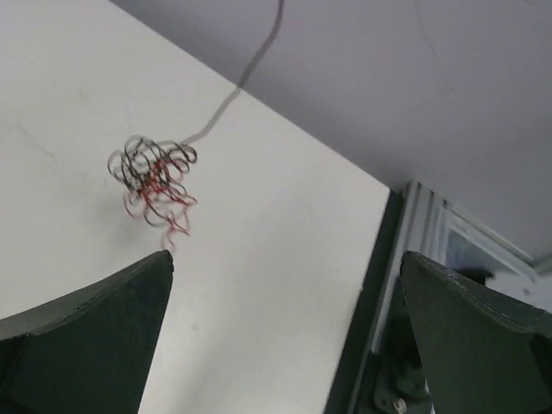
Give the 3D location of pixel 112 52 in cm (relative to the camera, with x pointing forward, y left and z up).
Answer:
(57.4, 23.8, 22.6)

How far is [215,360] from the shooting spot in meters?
0.40

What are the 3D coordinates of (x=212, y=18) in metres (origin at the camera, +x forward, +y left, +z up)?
(0.636, 0.104, 0.307)

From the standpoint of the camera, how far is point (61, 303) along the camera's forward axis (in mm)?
95

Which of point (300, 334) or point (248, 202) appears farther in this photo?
point (248, 202)

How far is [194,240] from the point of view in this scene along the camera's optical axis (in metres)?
0.47

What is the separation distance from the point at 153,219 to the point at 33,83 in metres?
0.24

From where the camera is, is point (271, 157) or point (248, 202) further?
point (271, 157)

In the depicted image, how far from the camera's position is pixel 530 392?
0.220 feet

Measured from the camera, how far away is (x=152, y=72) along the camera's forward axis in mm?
584

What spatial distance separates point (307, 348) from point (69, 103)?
16.69 inches

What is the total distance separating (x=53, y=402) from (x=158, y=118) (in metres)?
0.51

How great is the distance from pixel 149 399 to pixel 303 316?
0.639ft

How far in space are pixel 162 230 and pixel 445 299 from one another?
0.39 metres

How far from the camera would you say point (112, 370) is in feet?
0.33

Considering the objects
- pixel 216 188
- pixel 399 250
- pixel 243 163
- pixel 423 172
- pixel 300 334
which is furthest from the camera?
pixel 423 172

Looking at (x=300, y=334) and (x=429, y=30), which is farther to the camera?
(x=429, y=30)

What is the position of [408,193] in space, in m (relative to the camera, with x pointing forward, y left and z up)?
(0.694, -0.242, 0.025)

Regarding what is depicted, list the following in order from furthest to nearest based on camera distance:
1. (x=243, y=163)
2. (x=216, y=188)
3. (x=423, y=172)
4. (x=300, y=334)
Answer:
(x=423, y=172) → (x=243, y=163) → (x=216, y=188) → (x=300, y=334)

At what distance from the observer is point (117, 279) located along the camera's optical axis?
11.2 centimetres

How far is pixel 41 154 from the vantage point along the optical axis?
445 millimetres

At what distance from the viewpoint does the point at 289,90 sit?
0.67m

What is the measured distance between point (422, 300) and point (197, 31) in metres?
0.65
